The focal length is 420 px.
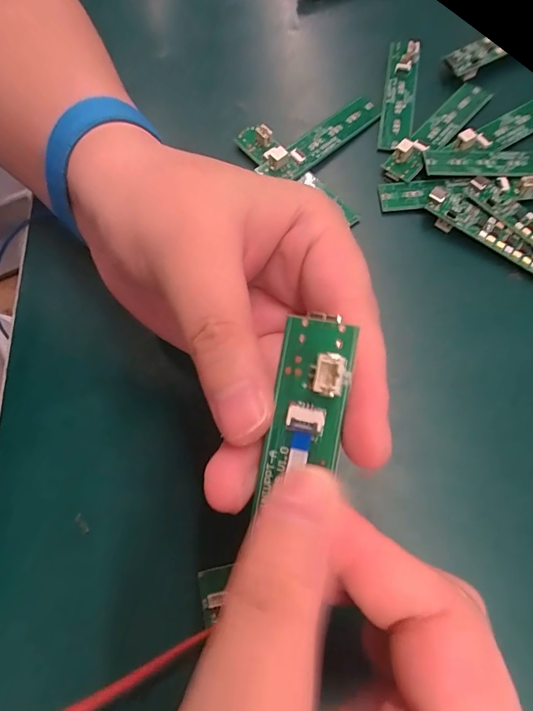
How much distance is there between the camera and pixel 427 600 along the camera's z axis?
8.4 cm

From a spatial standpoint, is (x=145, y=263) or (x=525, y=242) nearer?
(x=145, y=263)

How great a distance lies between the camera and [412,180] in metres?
0.211

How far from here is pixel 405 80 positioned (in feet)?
0.755

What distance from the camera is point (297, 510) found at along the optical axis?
8.3 cm

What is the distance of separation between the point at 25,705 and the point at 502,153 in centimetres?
31.3

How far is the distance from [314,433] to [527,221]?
0.171 m

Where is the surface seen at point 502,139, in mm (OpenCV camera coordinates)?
(123, -112, 216)

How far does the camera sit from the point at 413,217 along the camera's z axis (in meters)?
0.206

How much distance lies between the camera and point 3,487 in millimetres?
171

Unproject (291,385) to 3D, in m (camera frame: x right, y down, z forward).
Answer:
(0.006, 0.007, 0.098)

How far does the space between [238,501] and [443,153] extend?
0.203 m

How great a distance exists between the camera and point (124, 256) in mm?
121

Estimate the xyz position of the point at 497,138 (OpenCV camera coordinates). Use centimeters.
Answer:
(12.0, -11.3, 21.6)

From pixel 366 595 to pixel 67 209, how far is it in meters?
0.167

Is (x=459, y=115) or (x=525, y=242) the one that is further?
(x=459, y=115)

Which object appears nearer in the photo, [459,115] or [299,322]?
[299,322]

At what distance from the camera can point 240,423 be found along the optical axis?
9.2cm

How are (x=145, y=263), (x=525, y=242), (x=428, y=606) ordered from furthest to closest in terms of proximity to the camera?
(x=525, y=242), (x=145, y=263), (x=428, y=606)

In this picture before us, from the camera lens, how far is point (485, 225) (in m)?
0.195

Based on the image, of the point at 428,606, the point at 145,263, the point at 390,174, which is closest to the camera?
the point at 428,606

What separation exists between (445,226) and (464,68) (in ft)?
0.337

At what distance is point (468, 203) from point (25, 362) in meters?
0.223
